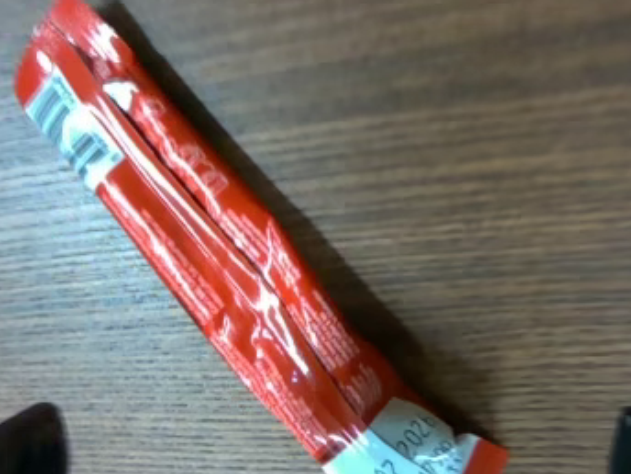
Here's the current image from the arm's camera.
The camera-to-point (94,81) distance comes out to 14.5 centimetres.
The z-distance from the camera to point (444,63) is 12.8 centimetres.
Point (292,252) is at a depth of 13.5 centimetres.
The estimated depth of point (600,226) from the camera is 12.1 centimetres.
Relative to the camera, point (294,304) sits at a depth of 13.3 centimetres.
